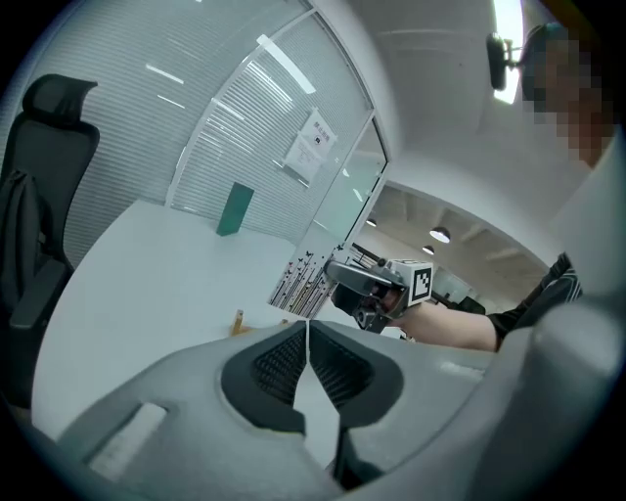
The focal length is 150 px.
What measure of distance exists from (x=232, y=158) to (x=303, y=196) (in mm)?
641

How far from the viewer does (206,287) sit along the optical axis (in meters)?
0.332

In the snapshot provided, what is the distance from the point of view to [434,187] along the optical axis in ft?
5.485

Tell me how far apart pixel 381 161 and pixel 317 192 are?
1.420m

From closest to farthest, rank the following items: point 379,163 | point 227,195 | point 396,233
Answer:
point 227,195
point 379,163
point 396,233

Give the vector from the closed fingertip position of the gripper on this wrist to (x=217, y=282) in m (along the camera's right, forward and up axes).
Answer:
(-0.276, 0.264, -0.043)

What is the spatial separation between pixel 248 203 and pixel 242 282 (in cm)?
49.7

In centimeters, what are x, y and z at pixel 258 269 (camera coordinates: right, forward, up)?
(-21.2, 56.6, -8.5)

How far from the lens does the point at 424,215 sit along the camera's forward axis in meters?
4.103

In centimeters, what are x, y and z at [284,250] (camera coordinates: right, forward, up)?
(-17.9, 94.3, -1.7)

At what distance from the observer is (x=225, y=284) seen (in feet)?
1.262

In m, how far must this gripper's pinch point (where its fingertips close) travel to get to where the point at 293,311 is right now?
0.132

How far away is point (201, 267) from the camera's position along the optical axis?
15.12 inches

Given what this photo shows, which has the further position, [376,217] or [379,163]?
[376,217]

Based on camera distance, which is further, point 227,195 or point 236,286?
point 227,195

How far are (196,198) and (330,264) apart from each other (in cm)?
87.0

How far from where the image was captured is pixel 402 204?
437.5 centimetres

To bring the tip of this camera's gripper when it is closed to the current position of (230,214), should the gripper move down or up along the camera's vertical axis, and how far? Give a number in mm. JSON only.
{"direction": "up", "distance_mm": 215}

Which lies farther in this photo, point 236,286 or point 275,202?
point 275,202

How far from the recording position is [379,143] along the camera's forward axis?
165.3 cm

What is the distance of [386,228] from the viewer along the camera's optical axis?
4.851m

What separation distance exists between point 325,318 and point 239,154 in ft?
3.160

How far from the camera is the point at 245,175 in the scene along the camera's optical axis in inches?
32.46

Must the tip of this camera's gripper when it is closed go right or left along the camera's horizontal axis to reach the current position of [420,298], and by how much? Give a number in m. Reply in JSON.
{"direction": "right", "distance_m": 0.175}

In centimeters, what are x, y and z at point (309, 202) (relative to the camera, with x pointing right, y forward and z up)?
(-2.1, 129.7, 41.9)

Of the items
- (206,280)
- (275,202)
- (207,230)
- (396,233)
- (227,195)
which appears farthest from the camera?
(396,233)

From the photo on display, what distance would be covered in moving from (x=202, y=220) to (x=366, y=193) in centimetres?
201.0
